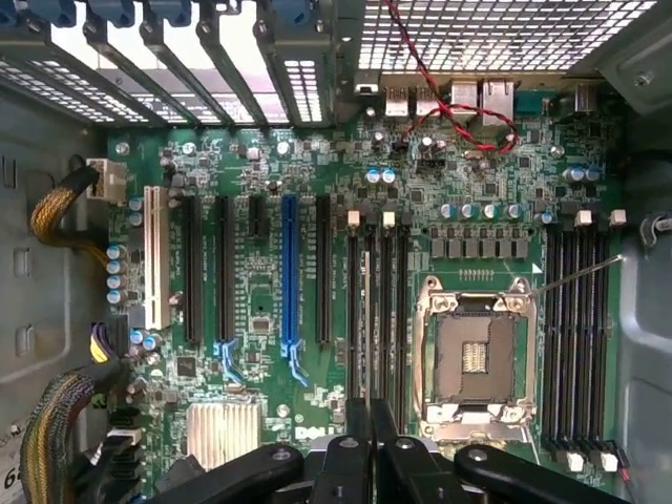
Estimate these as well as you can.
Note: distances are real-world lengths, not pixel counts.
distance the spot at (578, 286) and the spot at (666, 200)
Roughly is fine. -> around 0.07m
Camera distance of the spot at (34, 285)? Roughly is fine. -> around 0.21m
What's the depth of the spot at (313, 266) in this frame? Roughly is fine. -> around 0.26m
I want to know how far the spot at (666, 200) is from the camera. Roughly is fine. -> around 0.23m
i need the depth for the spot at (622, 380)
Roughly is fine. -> around 0.26m
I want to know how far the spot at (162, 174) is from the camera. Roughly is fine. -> around 0.26m
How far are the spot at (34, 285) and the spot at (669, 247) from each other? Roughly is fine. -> around 0.34m
